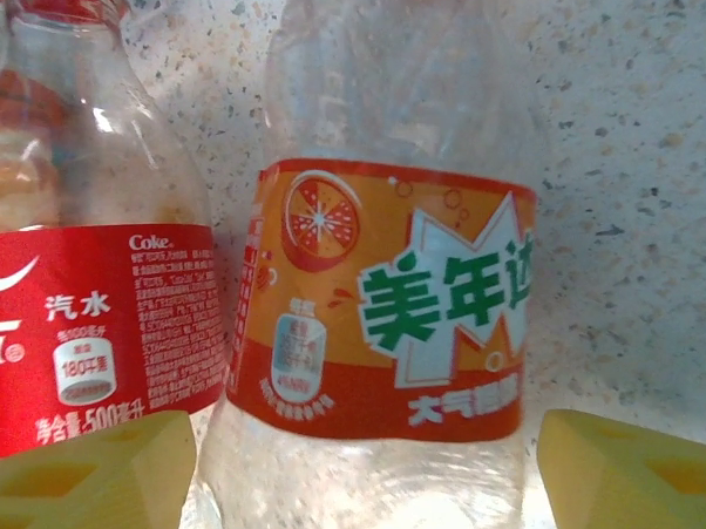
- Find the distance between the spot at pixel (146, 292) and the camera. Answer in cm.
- Around 10.1 centimeters.
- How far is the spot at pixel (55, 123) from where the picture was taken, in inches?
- Roughly 4.6 inches from the viewpoint.
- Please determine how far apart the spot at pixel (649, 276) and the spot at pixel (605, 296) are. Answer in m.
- Roughly 0.010 meters.
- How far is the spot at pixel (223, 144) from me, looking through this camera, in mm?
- Its depth is about 141 millimeters.
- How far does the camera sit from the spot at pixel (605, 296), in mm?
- I'd estimate 103 millimeters.
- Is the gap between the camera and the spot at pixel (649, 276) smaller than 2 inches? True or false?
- False
